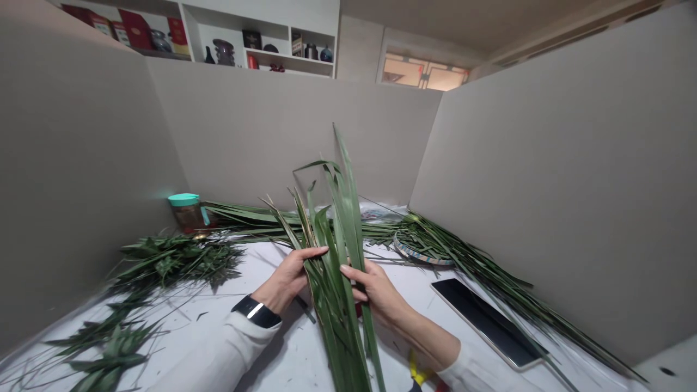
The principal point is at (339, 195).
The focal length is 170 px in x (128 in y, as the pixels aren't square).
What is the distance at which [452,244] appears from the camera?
0.463 meters

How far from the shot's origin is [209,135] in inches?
21.80

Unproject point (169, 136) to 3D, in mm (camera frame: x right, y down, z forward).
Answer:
(-482, -222, 486)

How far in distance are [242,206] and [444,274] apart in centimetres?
67.0

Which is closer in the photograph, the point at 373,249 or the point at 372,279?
the point at 372,279

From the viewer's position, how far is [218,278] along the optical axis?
0.368m

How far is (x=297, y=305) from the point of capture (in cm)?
32.0

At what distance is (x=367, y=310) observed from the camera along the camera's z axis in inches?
10.22

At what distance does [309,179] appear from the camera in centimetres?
57.7

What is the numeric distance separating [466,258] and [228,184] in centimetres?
77.4

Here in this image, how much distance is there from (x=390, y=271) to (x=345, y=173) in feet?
1.140

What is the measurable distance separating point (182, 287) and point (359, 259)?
38.2 cm

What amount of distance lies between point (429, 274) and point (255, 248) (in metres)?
0.478

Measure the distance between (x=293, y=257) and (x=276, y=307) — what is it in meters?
0.085

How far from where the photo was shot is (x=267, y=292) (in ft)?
0.811

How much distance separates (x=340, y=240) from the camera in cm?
33.0

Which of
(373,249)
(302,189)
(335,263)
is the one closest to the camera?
(335,263)

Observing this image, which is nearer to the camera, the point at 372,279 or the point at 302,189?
the point at 372,279

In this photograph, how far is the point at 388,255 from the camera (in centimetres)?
50.0

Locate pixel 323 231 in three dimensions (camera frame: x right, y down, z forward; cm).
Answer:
(-3.4, 9.8, 35.7)

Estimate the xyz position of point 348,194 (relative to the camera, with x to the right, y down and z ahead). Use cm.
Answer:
(1.8, -0.3, 38.7)

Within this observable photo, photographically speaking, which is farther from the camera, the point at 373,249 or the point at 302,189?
the point at 302,189

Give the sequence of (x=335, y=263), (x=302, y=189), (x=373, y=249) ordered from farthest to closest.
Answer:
(x=302, y=189) → (x=373, y=249) → (x=335, y=263)
